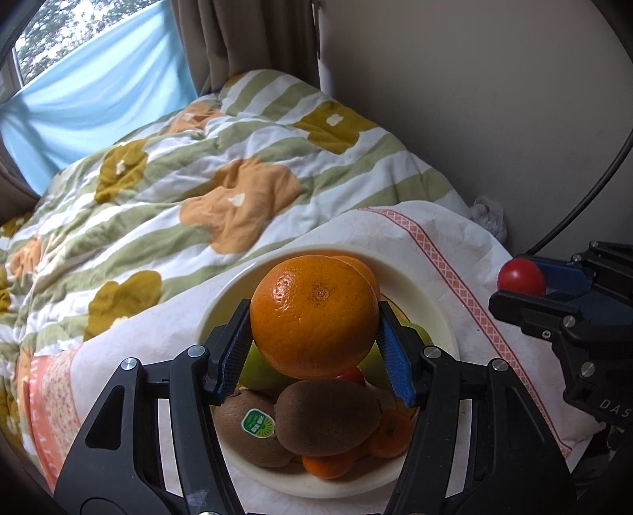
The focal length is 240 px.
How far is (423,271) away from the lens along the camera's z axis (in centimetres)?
21.7

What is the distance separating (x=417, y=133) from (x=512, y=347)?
769 millimetres

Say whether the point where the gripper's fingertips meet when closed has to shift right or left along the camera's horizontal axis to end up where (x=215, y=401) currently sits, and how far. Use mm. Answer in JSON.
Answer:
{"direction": "left", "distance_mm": 31}

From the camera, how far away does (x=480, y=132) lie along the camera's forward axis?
517mm

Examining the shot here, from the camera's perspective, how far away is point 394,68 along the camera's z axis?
653 mm

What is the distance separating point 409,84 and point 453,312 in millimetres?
765

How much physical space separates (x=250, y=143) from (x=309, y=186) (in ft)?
0.70

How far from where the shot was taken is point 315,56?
3.035 ft

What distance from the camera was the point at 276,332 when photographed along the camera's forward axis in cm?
8.4

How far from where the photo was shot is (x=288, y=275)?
97 mm

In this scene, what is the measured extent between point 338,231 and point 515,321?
0.19m

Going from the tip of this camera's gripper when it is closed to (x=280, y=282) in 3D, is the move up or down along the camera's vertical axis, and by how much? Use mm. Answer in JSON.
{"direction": "up", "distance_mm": 19}

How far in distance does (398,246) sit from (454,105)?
607 millimetres

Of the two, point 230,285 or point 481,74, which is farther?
point 481,74

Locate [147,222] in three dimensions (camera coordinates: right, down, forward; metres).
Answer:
(-0.389, -0.046, 0.468)

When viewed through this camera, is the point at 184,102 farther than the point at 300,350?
Yes

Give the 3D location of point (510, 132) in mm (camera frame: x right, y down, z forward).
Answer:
(503, -283, 426)

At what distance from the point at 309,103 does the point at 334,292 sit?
771 mm

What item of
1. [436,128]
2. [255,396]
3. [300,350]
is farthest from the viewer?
[436,128]

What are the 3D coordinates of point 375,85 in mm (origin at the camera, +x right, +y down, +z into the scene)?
(232, -602, 777)

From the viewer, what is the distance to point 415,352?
0.07m

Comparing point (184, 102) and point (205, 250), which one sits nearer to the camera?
point (205, 250)

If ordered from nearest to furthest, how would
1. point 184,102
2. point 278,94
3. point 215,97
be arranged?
point 278,94, point 215,97, point 184,102

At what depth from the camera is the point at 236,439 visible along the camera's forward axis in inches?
4.28

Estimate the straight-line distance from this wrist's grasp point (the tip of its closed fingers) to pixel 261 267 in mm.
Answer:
74

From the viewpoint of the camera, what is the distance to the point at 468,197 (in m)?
0.67

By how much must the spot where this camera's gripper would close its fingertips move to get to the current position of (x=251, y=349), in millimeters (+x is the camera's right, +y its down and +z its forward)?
(-38, 30, 3)
